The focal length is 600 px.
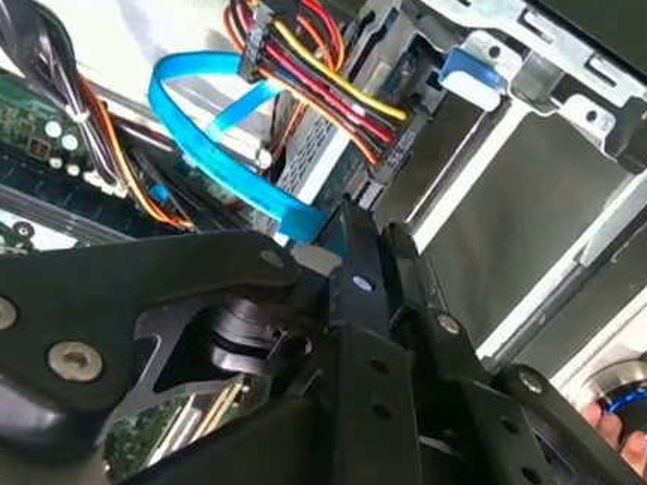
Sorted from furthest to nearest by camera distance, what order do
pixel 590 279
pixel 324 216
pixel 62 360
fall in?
pixel 590 279
pixel 324 216
pixel 62 360

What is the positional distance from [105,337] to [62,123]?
0.868 feet

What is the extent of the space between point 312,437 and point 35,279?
0.141 feet

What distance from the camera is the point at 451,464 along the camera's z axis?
8.7cm

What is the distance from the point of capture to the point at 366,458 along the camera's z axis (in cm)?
7.1

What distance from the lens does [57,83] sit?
239mm

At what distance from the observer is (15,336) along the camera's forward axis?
0.07m

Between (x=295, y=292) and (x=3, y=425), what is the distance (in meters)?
0.06

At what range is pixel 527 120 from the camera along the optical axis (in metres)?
0.28

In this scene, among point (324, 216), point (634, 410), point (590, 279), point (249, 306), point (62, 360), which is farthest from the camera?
point (634, 410)

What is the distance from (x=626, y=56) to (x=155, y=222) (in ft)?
0.82

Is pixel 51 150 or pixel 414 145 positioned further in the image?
pixel 51 150

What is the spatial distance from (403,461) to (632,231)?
134 millimetres

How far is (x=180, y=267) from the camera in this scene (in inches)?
3.81

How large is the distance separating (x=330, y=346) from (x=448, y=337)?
0.04 metres

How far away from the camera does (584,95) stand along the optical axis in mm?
167

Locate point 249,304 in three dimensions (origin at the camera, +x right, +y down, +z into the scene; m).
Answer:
(-0.013, 0.011, 0.105)

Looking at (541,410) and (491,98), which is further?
(491,98)

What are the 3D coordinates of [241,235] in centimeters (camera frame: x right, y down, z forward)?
(-1.6, -0.1, 11.4)

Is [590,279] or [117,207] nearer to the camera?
[590,279]

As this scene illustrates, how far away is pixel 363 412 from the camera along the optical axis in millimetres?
79

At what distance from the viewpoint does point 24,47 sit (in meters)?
0.21

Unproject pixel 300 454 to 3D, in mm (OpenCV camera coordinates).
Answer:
(-3, 28, 76)
